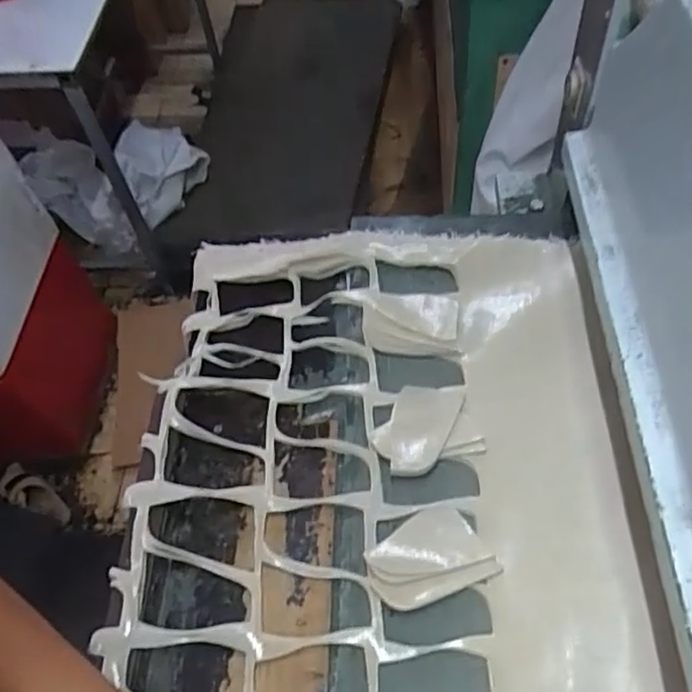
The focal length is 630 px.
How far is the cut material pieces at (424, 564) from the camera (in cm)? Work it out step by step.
Edges: (378, 597), (474, 529)
Real span ≈ 9.8 cm
Span in the image = √((474 - 378)² + (597 - 529)²) = 118 px
Depth = focal length · real span / span in the image = 630 · 9.8 / 118 = 52.3 cm
